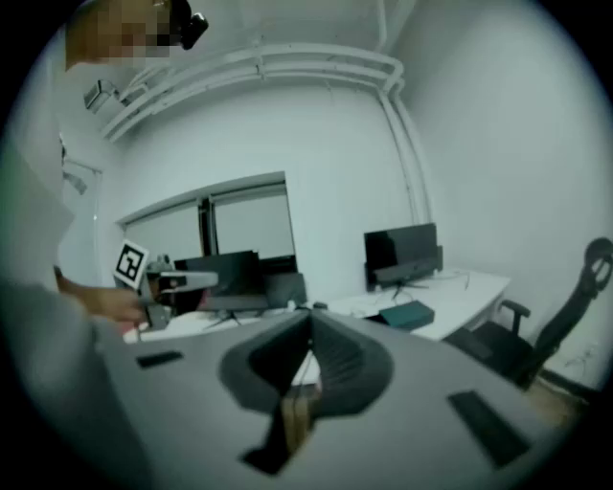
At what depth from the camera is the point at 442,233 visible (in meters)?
1.10

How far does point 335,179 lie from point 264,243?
0.81 metres

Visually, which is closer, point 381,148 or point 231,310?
point 231,310

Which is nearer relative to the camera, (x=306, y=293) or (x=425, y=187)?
(x=306, y=293)

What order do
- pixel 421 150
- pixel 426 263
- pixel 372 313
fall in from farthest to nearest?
1. pixel 421 150
2. pixel 426 263
3. pixel 372 313

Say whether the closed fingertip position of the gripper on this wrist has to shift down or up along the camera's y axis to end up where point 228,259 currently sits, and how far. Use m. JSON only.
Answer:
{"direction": "down", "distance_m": 0.048}

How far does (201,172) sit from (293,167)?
0.84 meters

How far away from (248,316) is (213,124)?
1.81 m

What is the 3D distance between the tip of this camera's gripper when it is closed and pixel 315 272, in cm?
99.6

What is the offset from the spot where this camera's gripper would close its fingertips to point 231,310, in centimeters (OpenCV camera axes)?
(-48.7, 38.2, 70.0)

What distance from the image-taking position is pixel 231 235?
1233 millimetres

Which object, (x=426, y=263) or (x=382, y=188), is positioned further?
(x=382, y=188)

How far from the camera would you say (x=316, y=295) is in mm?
1082

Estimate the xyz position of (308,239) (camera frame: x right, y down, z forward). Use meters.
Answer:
(0.000, -0.019, 1.085)

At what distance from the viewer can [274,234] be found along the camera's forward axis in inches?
49.33

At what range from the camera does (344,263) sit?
3.622 feet

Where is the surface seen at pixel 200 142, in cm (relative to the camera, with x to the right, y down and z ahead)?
(-106.8, -99.1, 105.7)

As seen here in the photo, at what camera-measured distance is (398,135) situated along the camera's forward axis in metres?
1.11

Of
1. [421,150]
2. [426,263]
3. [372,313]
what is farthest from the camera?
[421,150]

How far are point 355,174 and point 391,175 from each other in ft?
1.20

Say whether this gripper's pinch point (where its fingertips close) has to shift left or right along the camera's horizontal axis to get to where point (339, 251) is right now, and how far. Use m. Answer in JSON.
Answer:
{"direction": "right", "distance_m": 0.244}

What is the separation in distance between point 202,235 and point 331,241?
47.34 inches

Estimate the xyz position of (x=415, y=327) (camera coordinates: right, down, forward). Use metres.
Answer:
(0.482, 0.388, 0.511)

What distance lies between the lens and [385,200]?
114.7 centimetres

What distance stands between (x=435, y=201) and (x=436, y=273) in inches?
26.49

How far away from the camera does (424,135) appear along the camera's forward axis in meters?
1.03

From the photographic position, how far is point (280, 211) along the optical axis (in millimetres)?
1262
